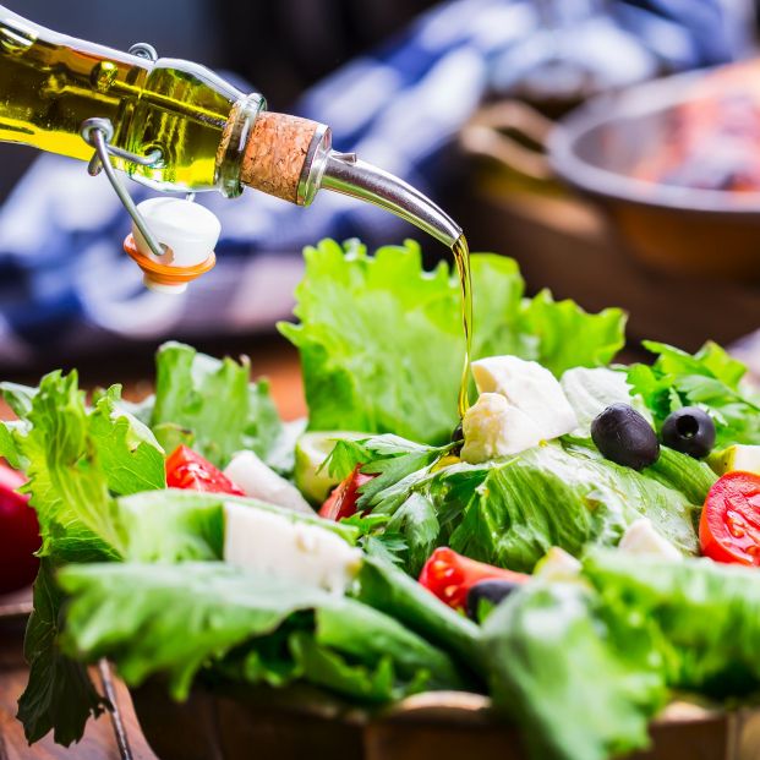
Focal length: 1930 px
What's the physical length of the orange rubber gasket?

about 1.0in

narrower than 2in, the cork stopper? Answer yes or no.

yes

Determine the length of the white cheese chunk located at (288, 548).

about 1.5in

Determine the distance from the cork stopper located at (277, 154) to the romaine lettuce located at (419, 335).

about 7.7in

